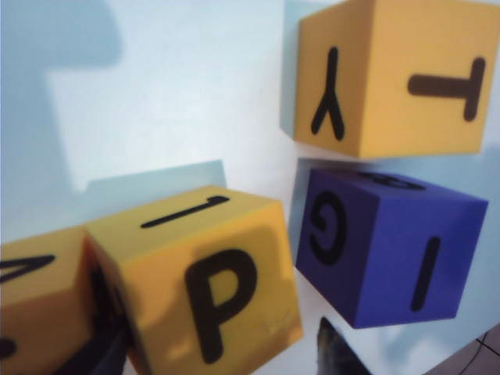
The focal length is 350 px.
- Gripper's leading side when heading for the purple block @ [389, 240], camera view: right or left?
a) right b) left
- a)
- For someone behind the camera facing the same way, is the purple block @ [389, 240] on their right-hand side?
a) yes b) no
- a)
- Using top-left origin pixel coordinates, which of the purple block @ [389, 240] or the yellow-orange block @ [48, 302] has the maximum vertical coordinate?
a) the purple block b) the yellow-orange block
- b)
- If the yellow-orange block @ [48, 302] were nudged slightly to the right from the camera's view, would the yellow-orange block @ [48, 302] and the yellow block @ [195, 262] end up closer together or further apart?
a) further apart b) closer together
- b)
